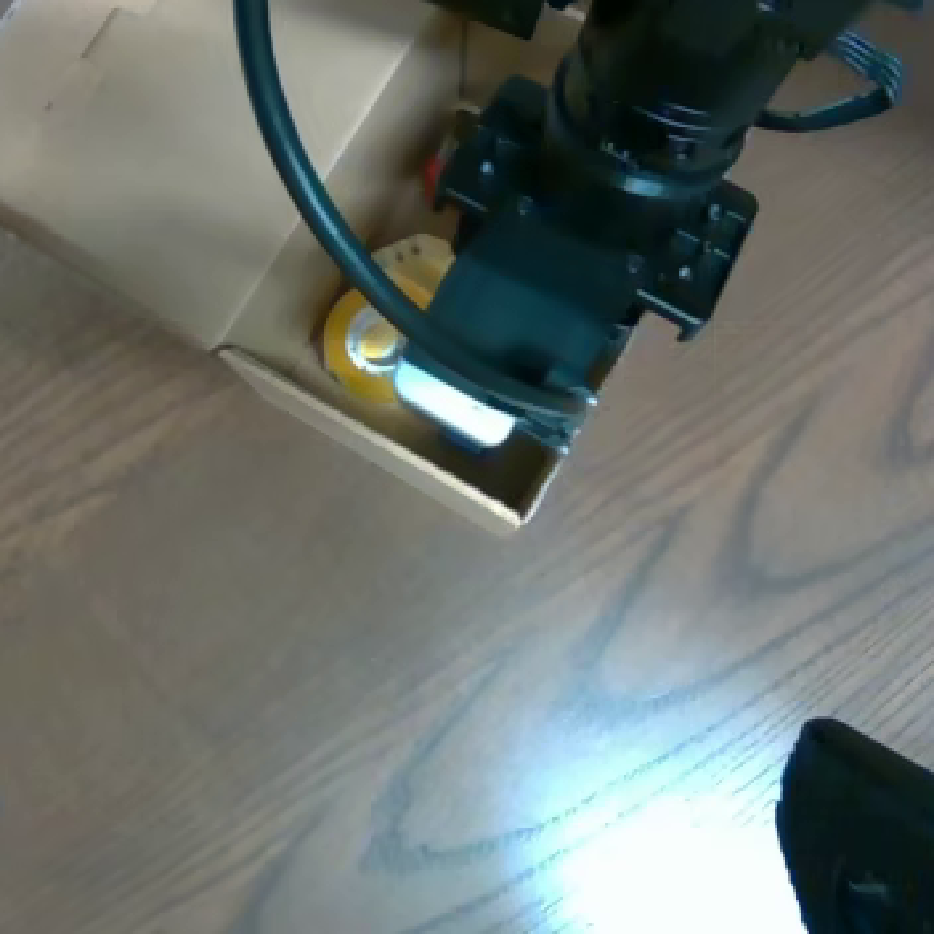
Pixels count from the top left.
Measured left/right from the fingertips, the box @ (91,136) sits 0.121 m to the left.
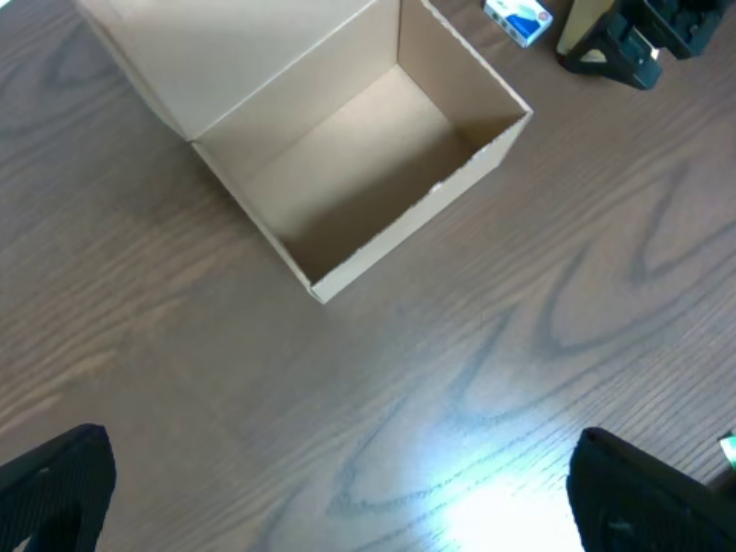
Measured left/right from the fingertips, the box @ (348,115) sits 0.011 m to the right.
